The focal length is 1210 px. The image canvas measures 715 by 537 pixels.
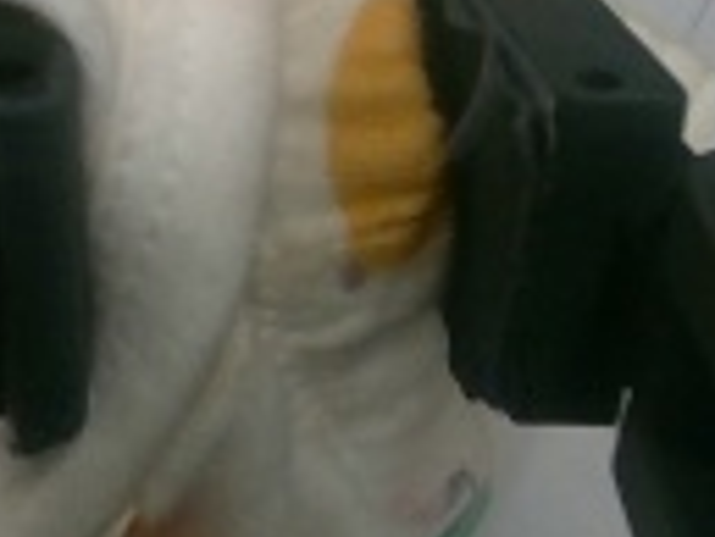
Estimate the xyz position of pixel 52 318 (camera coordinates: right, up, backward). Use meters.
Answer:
(-0.022, -0.004, -0.086)

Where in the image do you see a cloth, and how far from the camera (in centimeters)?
(241, 8), 9.1 centimeters

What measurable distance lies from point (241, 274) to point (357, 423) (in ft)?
0.074

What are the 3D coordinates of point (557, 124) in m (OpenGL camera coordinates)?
(0.013, 0.010, -0.084)

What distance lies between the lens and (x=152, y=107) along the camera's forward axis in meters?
0.089

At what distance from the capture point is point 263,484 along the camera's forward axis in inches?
4.06

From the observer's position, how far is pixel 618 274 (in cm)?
9.1

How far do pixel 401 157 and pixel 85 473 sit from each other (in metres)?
0.035

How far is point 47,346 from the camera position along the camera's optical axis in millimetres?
87

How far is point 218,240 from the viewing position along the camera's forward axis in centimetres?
9.1

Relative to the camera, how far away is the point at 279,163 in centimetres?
9.6

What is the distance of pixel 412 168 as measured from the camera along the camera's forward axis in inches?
3.89

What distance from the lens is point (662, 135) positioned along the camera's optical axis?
0.087 m

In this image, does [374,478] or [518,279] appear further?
[374,478]

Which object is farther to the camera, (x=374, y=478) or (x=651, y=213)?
(x=374, y=478)

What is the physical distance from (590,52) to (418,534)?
0.049 m
